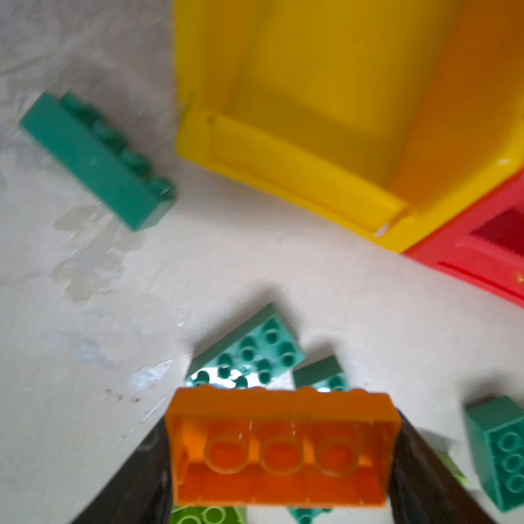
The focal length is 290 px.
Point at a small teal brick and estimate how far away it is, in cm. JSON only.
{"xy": [64, 124], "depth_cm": 12.8}
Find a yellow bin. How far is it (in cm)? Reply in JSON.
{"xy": [375, 110], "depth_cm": 16.4}
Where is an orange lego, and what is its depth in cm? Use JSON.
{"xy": [300, 448], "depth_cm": 7.9}
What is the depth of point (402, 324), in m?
0.192
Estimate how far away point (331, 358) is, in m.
0.190
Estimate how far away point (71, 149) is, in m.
0.130
